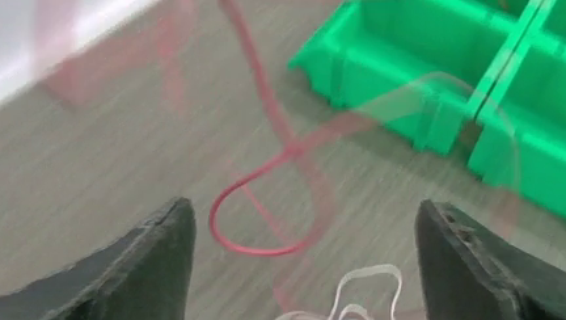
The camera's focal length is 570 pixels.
Tell me how far into the scene the spot at pixel <328, 167> sits, measured from the camera. (Unit: cm) Answer in a sentence. Answer: The camera is 51.1 cm from the spot at pixel <328, 167>.
Depth of the spot at pixel <211, 297> minus depth of the spot at pixel <484, 262> (cm)? Tell me briefly. Answer: 34.5 cm behind.
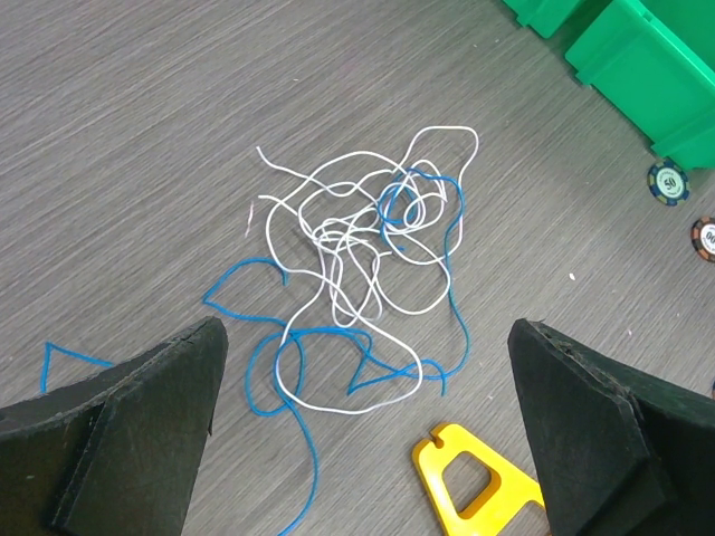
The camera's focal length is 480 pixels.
Tell me how far into the scene the spot at pixel <546, 377> sits, measured from the camera. (Unit: cm) Answer in a sentence. Answer: The camera is 11.6 cm from the spot at pixel <546, 377>.
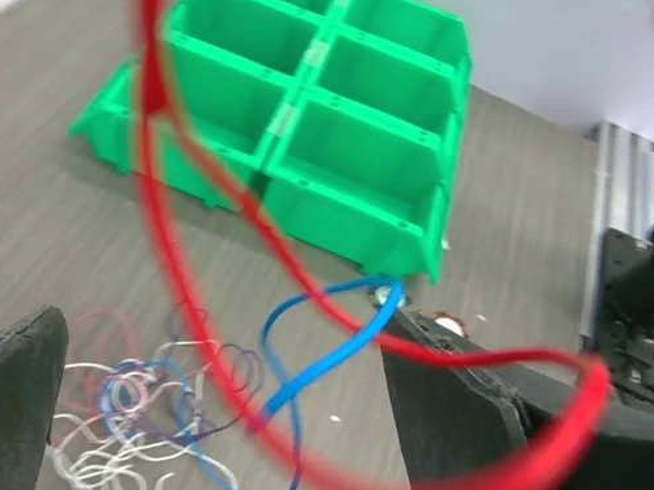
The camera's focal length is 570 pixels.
Tell me how far into the scene the spot at pixel <46, 274> sits, measured from the camera. (Unit: cm) Answer in a sentence. Answer: The camera is 43.6 cm from the spot at pixel <46, 274>.
